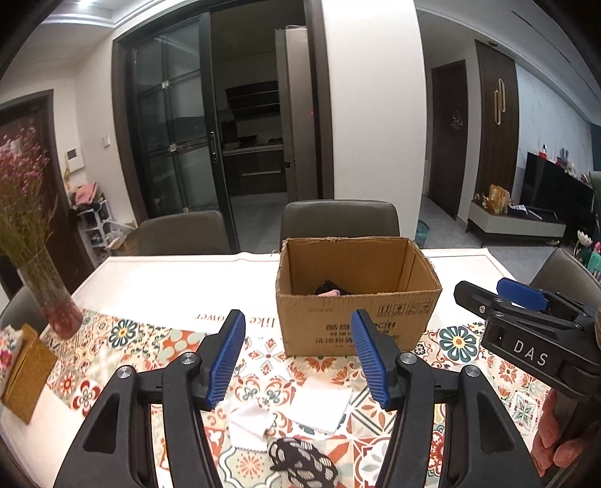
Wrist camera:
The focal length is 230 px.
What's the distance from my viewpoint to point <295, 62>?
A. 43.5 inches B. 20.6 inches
A

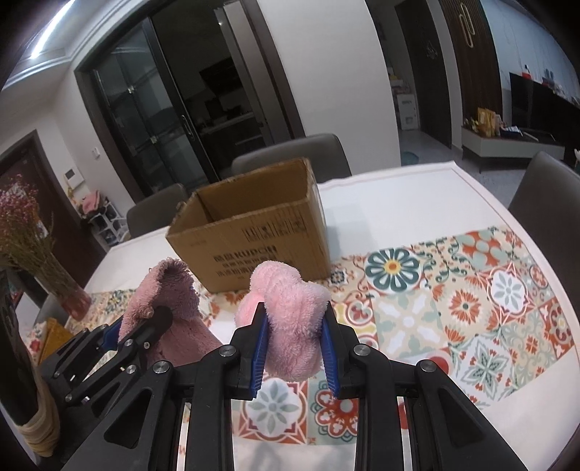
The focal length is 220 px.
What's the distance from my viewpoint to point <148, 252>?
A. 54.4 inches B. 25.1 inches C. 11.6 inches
B

